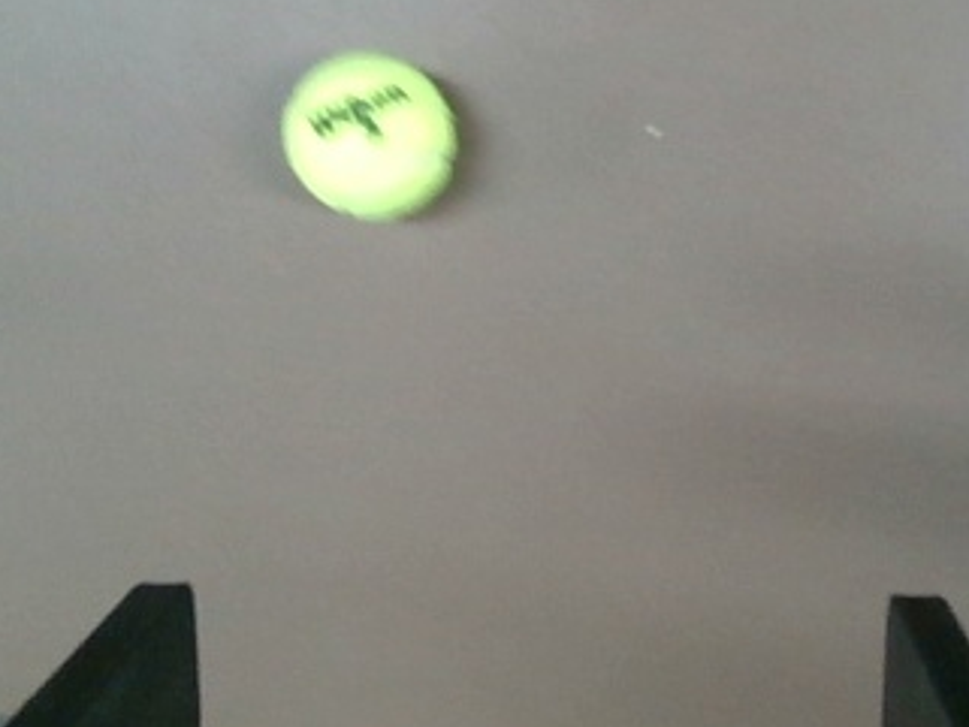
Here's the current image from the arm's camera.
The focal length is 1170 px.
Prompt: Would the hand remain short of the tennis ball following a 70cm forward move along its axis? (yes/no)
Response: No.

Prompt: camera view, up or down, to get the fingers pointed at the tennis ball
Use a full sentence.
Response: For pointing at the tennis ball, the required shift in the wrist image is up.

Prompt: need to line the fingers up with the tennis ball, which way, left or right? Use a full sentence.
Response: To center on the tennis ball, the arm must translate left.

